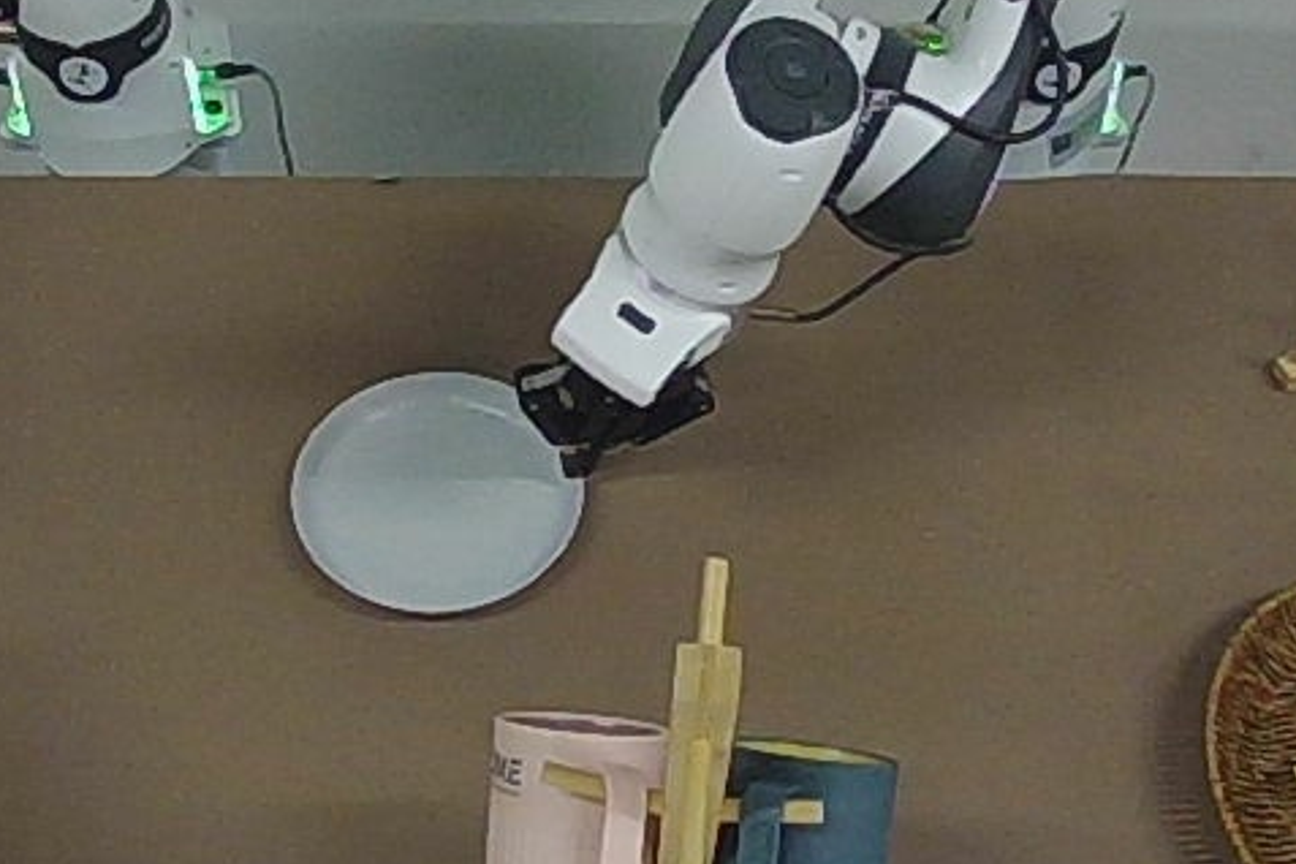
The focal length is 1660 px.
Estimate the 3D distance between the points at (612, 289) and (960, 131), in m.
0.202
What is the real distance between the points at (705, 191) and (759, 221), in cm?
3.1
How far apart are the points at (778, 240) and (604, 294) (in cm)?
9.9
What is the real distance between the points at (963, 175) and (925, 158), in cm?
2.2
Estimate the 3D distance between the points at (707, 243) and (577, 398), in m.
0.182
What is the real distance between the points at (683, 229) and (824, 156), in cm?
8.2
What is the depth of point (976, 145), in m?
0.879
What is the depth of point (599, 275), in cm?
89.2
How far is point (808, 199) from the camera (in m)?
0.833
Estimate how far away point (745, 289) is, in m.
0.887
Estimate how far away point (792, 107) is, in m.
0.796
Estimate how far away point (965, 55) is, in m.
0.888
